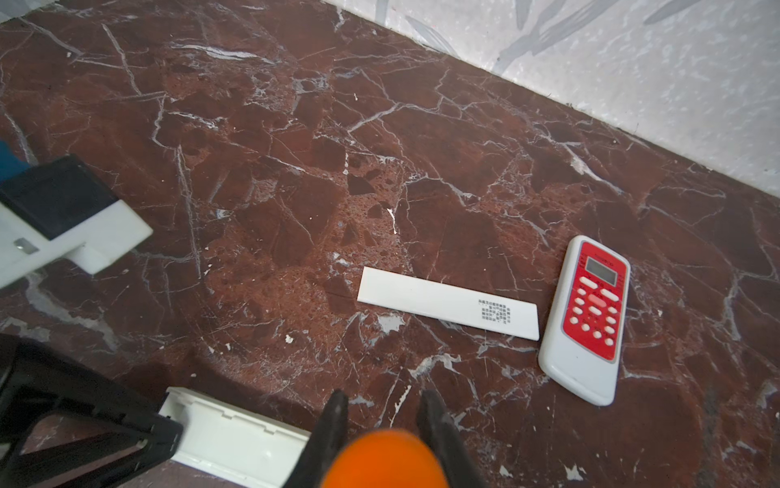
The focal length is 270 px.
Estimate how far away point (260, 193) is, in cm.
25.9
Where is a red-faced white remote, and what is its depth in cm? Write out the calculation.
Location: (583, 334)
Edge pixels: (573, 392), (599, 242)
Apparent size = √((599 − 573)² + (392 − 242)²) = 152 px
Actual size ≈ 13.3 cm
Depth = focal length × actual size ÷ apparent size = 270 × 13.3 ÷ 152 = 23.6 cm
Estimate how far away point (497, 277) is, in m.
0.250
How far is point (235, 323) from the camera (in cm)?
20.6
